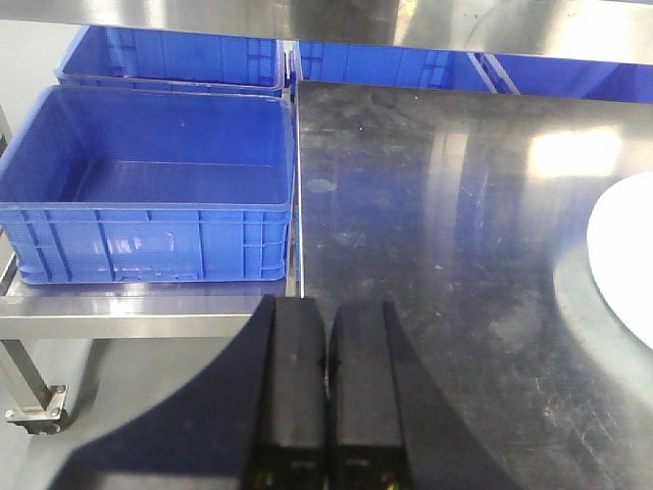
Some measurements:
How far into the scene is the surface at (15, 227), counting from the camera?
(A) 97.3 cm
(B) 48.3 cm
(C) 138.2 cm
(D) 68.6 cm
D
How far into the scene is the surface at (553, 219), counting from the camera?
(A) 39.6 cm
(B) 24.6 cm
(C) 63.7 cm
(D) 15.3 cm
A
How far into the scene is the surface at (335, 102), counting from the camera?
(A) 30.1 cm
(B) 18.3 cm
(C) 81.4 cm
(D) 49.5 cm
D
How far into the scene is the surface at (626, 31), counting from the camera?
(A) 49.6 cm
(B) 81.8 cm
A
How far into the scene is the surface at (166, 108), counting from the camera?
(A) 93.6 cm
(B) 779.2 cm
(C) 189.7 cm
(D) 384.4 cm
A
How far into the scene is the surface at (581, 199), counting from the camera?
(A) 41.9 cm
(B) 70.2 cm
A
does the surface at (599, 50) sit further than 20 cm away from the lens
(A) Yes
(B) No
A
